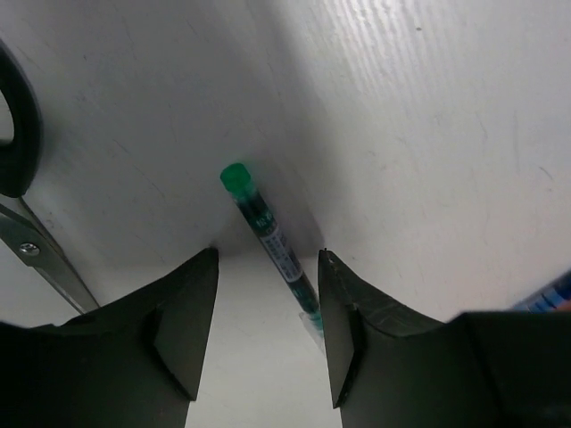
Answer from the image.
> Not the pixel distance, the real one: how far is the table located at (x=428, y=134) from the thin green-capped pen located at (x=260, y=218)?
66 mm
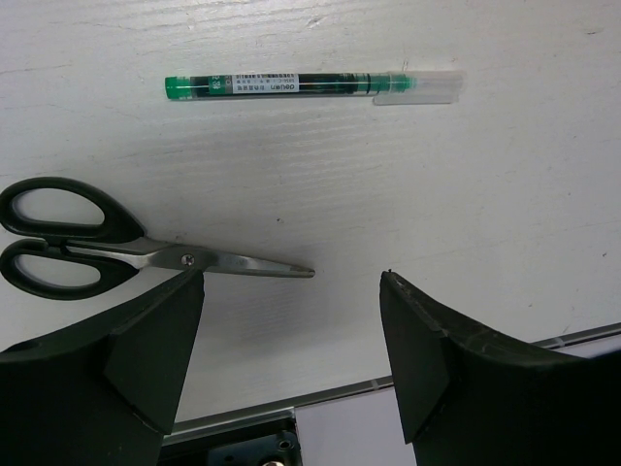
> Not the pixel distance, the real one: how far is the surface at (x=49, y=170) from the scissors located at (x=98, y=248)?
42 mm
